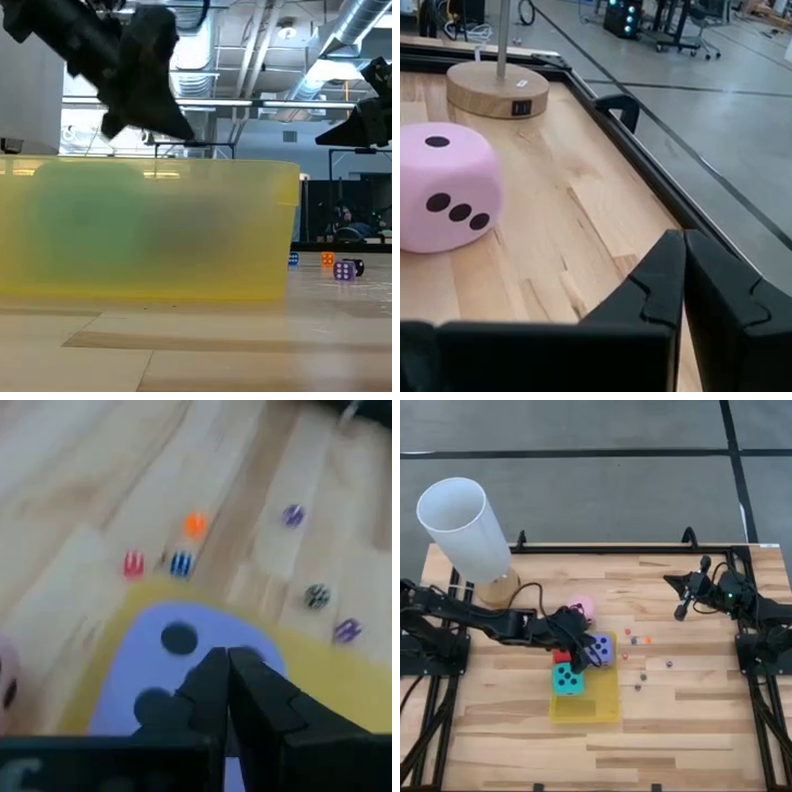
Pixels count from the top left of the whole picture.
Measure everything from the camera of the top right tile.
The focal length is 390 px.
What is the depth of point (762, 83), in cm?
469.5
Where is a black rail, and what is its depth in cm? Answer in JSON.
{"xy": [649, 170], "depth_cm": 48.2}
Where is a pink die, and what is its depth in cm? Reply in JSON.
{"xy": [434, 187], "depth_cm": 27.0}
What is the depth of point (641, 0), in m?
4.630
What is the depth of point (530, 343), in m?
0.035
